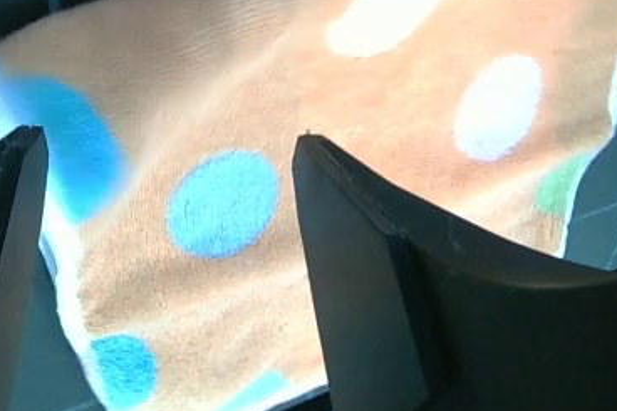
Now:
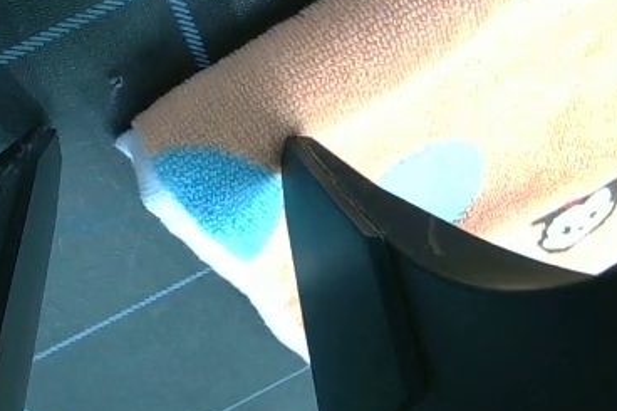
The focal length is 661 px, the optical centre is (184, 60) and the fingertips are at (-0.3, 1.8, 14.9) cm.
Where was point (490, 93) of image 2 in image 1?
[289, 115]
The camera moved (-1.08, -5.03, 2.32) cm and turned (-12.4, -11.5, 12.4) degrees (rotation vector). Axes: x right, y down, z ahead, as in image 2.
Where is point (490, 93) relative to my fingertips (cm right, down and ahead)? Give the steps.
Same point in image 1: (289, 115)
Lens distortion: small
Without the rotation = (289, 115) rotated by (12.4, 11.5, -12.4) degrees = (427, -70)
Disparity in y = -70 - 93 = -163 px
Pixels from centre = -70 - 60 = -130 px
Depth = (focal length * move down - pixels from centre * move ahead) / disparity = (661 * (-5.03) - (-130) * 2.32) / (-163) = (-3324.83 - (-301.6)) / (-163) = -3023.23 / (-163) = 18.5 cm
Right of the camera = (x - centre x) * depth / focal length = (490 - 184) * 18.5 / 661 = 8.6 cm
Down from the camera = (y - centre y) * depth / focal length = (93 - 60) * 18.5 / 661 = 0.9 cm
From the fingertips = (right, down, depth) - fingertips = (8.6, 0.9, 18.5) - (-0.3, 1.8, 14.9) = (8.9, -0.9, 3.6) cm
Between the fingers? no
